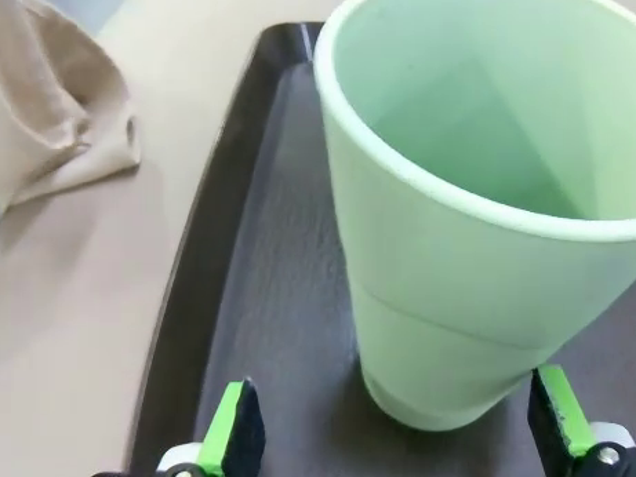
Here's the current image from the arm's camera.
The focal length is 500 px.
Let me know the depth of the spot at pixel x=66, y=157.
30.0 centimetres
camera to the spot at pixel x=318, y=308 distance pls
23.7 centimetres
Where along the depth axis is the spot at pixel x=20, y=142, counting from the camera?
26.0 centimetres
